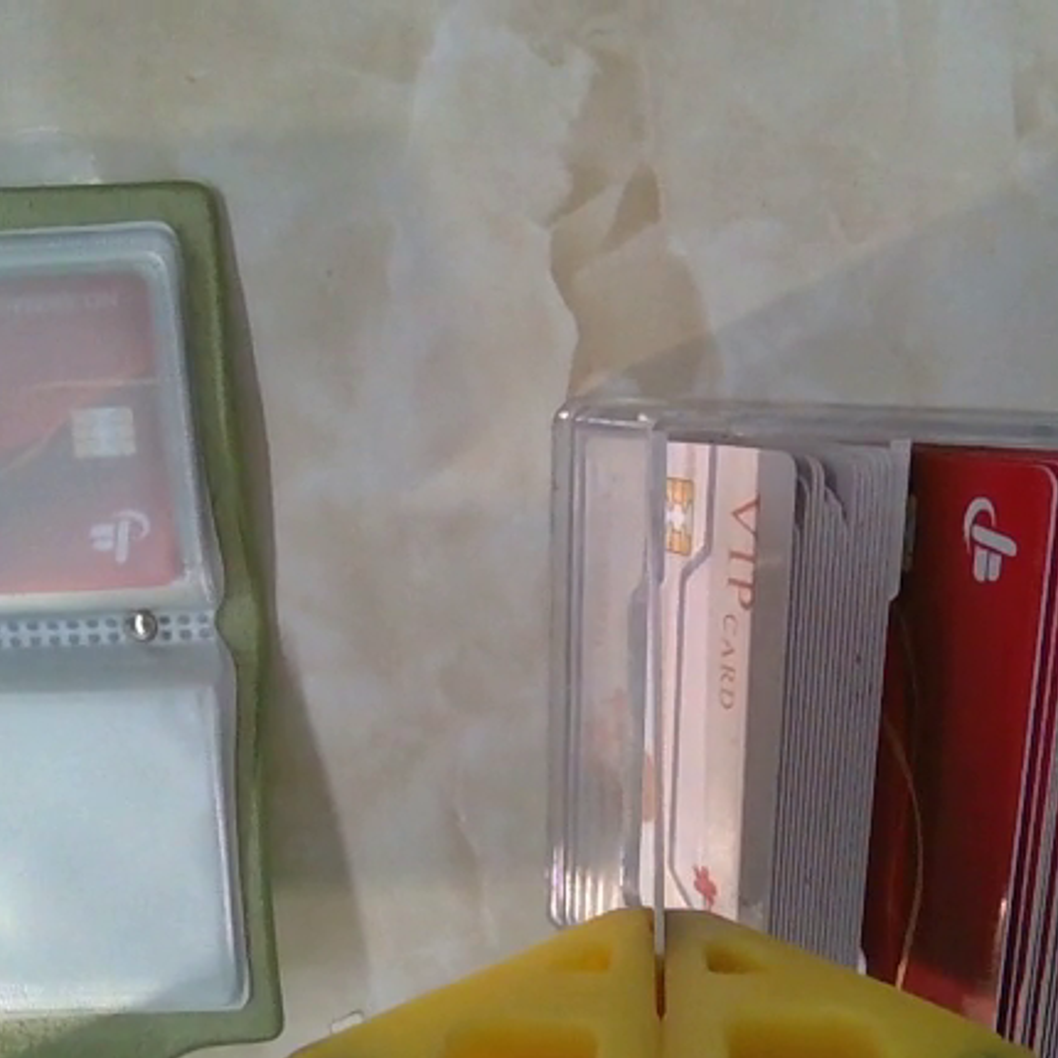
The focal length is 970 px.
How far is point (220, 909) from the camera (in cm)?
17.5
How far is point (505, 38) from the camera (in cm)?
16.6
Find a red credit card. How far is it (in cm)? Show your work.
Position in the image: (15, 466)
Opposite edges: (11, 273), (22, 592)
Size in the image = √((22 − 11)² + (592 − 273)²) = 319 px
Real size ≈ 5.5 cm
Distance from the camera = focal length × real size ÷ size in the image = 970 × 5.5 ÷ 319 = 16.7 cm
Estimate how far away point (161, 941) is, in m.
0.176
